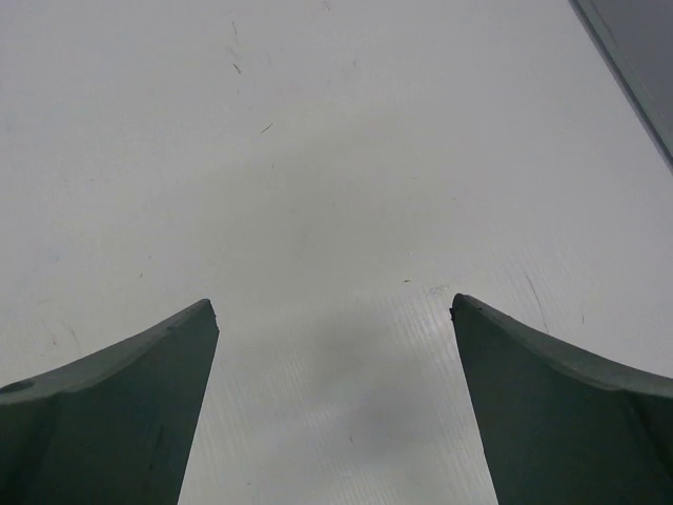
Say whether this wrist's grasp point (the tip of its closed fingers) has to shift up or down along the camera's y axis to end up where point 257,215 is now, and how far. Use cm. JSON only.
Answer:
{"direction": "up", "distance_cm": 5.2}

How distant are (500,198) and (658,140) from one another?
0.444 feet

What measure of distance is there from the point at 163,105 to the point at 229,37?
8.7cm

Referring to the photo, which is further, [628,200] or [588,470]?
[628,200]

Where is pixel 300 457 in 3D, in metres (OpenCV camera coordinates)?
(-0.027, 0.141, 0.289)

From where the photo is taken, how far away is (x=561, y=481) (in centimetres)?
8.0

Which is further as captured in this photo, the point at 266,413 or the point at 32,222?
the point at 32,222

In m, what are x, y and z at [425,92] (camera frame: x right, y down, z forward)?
(0.073, -0.139, 0.341)

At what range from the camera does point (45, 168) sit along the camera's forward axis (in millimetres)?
356

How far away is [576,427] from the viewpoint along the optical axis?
0.074 metres

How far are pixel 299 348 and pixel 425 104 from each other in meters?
0.222

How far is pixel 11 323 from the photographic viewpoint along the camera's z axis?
327 millimetres

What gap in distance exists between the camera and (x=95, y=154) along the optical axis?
13.96 inches

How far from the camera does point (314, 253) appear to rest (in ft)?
1.047

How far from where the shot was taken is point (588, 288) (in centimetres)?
29.7

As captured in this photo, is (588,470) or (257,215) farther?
(257,215)

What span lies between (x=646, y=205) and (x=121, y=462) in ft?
1.197

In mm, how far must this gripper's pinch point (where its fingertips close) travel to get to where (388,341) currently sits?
162

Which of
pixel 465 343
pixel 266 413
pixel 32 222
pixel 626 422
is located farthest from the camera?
pixel 32 222

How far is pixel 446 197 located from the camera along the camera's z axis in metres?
0.320

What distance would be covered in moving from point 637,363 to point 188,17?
18.42 inches

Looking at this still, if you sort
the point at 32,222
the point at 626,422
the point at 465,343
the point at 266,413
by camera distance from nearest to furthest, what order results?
the point at 626,422, the point at 465,343, the point at 266,413, the point at 32,222

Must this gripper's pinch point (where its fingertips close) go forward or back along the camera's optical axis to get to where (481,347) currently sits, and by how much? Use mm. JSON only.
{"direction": "back", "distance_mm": 28}

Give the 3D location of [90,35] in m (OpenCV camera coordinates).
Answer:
(-0.233, -0.210, 0.383)

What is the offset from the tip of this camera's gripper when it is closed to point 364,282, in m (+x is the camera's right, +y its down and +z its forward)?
(0.021, 0.001, 0.162)

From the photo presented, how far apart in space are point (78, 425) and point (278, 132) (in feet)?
1.001

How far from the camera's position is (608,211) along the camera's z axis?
308 millimetres
